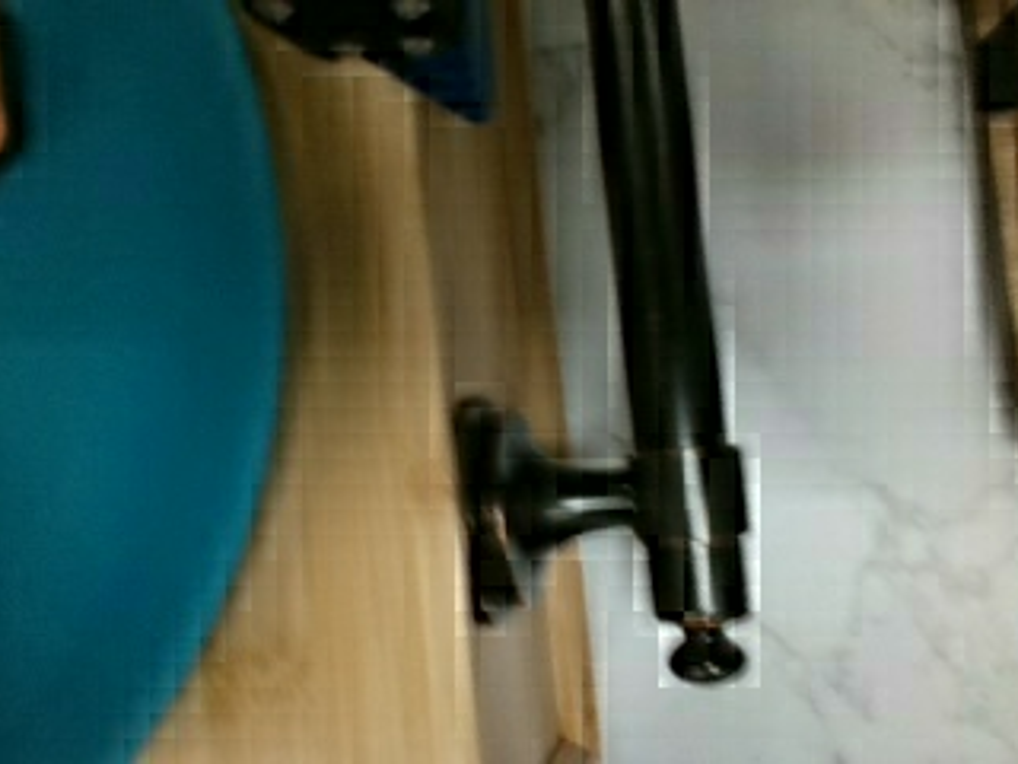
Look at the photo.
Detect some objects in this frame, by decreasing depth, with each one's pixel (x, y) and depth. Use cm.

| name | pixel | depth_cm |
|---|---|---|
| black metal handle | [682, 491] | 21.0 |
| wooden cutting board | [418, 253] | 18.4 |

